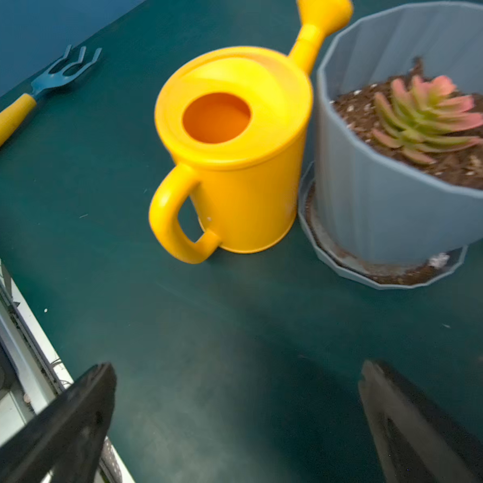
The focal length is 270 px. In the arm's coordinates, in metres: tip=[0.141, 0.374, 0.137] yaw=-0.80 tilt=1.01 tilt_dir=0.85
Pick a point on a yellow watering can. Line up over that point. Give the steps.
Yellow watering can: at (234, 104)
Spot straight below the gripper: (254, 394)
Offset right in the picture ≈ -0.002 m
Offset up in the picture ≈ 0.148 m
Picture right, in the arm's axes = (cos(yaw), sin(yaw)) = (cos(-0.80), sin(-0.80)) = (0.697, -0.717)
Picture up, in the arm's axes = (-sin(yaw), cos(yaw)) = (0.717, 0.697)
Move = offset right × picture right + offset up × picture up = -0.002 × (0.697, -0.717) + 0.148 × (0.717, 0.697) = (0.105, 0.105) m
Goal = tip + move = (0.141, 0.374) + (0.105, 0.105) = (0.246, 0.479) m
Length of the move = √(0.105² + 0.105²) = 0.148 m
Lined up before the move (within 0.02 m)? 0.148 ≥ 0.02, so no
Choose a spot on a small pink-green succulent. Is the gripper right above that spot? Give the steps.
Small pink-green succulent: at (427, 114)
Spot straight below the gripper: (254, 394)
Offset right in the picture ≈ 0.115 m
Offset up in the picture ≈ 0.136 m
Picture right, in the arm's axes = (cos(yaw), sin(yaw)) = (cos(-0.80), sin(-0.80)) = (0.697, -0.717)
Picture up, in the arm's axes = (-sin(yaw), cos(yaw)) = (0.717, 0.697)
Move = offset right × picture right + offset up × picture up = 0.115 × (0.697, -0.717) + 0.136 × (0.717, 0.697) = (0.178, 0.012) m
Goal = tip + move = (0.141, 0.374) + (0.178, 0.012) = (0.319, 0.386) m
Length of the move = √(0.178² + 0.012²) = 0.178 m
Lined up (within 0.02 m)? 0.178 ≥ 0.02, so no
